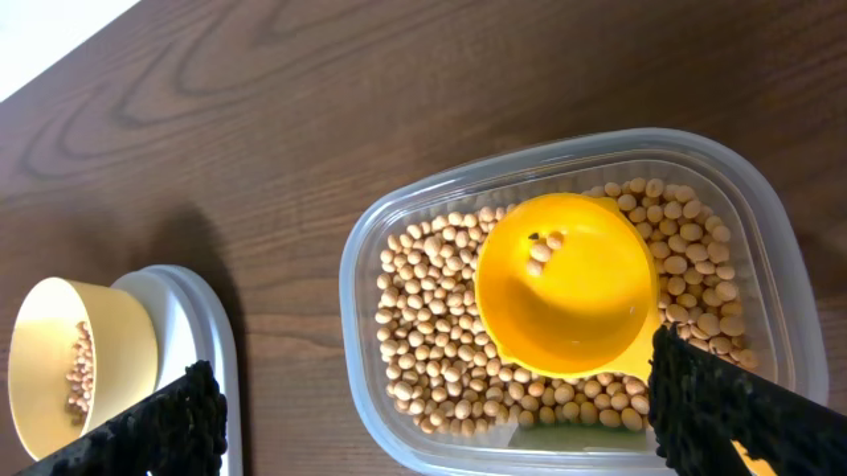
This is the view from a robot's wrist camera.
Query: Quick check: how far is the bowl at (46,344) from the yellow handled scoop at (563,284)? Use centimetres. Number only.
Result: 36.5
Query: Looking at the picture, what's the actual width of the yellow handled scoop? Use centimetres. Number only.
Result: 6.5
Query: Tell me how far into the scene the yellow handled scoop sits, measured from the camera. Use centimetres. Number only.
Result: 17.6
